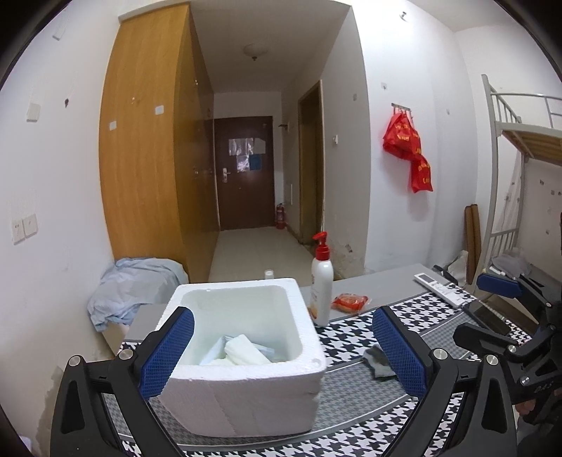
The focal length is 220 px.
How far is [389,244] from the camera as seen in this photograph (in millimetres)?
1528

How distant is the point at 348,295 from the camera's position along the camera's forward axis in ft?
1.66

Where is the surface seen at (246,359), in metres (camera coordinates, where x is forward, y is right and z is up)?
(0.270, -0.051, -0.162)

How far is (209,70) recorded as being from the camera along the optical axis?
2097 millimetres

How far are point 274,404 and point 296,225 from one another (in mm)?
3179

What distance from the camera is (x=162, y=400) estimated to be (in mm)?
156

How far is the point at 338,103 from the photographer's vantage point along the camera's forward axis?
153.2cm

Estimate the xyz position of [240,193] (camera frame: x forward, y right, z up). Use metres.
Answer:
(3.744, -0.758, 0.898)

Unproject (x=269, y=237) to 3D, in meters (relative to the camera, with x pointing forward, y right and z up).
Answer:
(3.446, -0.212, 0.112)

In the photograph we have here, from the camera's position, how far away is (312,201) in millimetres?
2882

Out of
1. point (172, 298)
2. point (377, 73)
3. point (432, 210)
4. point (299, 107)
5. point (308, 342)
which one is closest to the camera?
point (308, 342)

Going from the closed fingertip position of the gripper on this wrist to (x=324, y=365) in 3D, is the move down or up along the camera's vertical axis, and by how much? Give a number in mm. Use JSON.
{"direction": "down", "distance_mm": 71}

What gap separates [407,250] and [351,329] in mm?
1482

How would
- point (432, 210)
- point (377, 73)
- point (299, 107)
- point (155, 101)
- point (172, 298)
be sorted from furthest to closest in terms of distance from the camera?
point (299, 107) → point (432, 210) → point (377, 73) → point (155, 101) → point (172, 298)

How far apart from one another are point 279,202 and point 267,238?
2.897 feet

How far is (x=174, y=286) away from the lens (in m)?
1.19

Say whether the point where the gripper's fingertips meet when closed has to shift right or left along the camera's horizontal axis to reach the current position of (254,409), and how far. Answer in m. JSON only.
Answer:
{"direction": "left", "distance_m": 0.028}

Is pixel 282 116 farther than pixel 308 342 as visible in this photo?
Yes

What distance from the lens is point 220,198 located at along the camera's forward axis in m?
3.69

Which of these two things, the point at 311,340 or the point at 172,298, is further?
the point at 172,298

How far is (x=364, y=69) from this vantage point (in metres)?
1.07

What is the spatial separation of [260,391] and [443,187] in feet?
6.79

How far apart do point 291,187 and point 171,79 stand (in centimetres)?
256.1

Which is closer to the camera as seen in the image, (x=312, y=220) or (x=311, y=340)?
(x=311, y=340)

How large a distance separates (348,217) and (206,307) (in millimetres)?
1590

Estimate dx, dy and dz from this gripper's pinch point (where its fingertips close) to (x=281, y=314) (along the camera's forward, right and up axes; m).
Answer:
(0.168, -0.001, -0.065)

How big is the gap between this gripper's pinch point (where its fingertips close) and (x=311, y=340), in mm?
94
